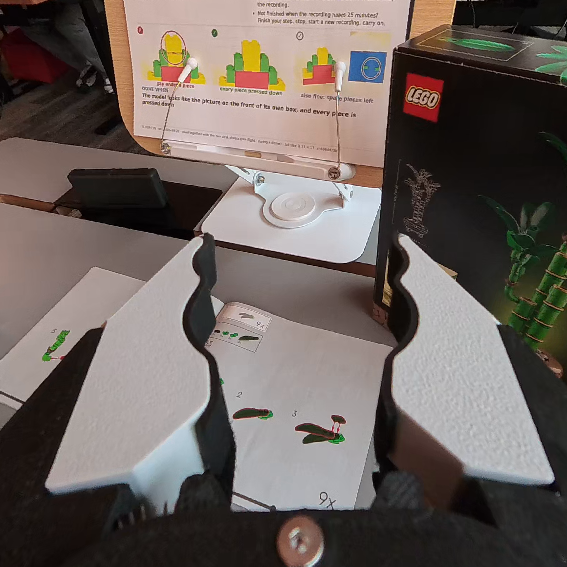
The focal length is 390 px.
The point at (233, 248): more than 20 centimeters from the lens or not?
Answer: Yes
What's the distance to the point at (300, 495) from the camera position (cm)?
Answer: 31.7
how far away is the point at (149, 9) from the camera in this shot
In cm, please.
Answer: 38.1
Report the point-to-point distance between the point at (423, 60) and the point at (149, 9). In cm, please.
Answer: 30.1
